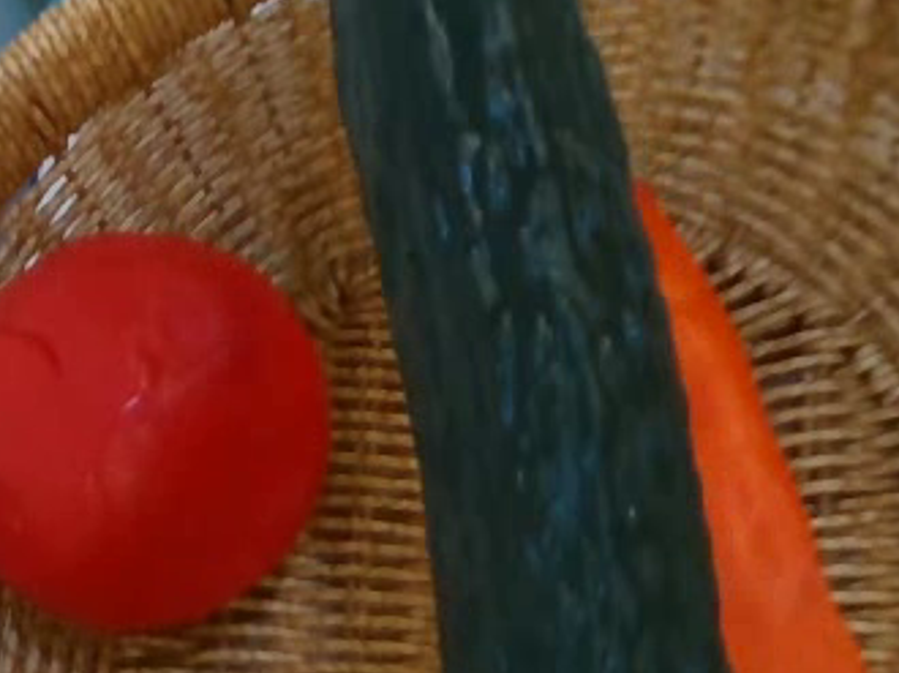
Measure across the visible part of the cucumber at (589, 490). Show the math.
Real span ≈ 2.6 cm
Edge pixels: (426, 519), (697, 472)
Span in pixels = √((697 − 426)² + (519 − 472)²) = 275 px
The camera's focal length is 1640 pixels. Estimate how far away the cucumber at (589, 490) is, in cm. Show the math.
Distance = focal length × real span / span in pixels = 1640 × 2.6 / 275 = 15.5 cm
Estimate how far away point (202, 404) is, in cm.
30.3
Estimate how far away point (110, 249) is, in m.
0.317
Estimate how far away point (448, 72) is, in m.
0.151
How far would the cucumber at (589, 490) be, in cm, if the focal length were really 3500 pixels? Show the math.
Distance = focal length × real span / span in pixels = 3500 × 2.6 / 275 = 33.1 cm
